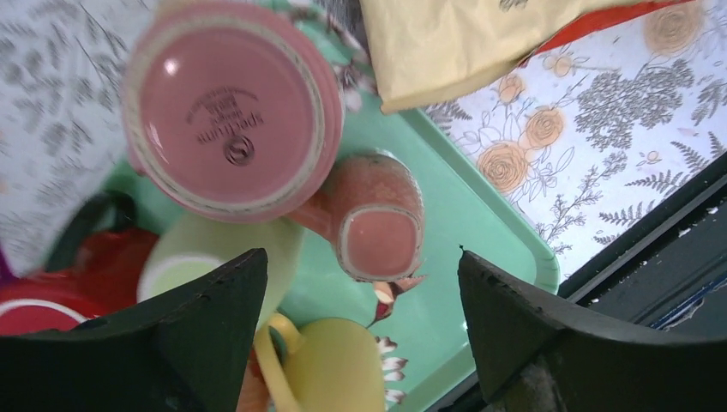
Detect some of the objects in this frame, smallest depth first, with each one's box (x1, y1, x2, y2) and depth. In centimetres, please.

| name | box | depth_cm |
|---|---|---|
| pink bowl | [123, 2, 344, 222] | 14.2 |
| light green cup | [137, 212, 304, 327] | 17.5 |
| pink mug | [289, 153, 424, 282] | 18.3 |
| red mug | [0, 191, 158, 336] | 21.0 |
| brown paper package | [361, 0, 640, 113] | 21.9 |
| yellow mug | [254, 313, 386, 412] | 25.7 |
| green tray | [105, 23, 559, 412] | 31.2 |

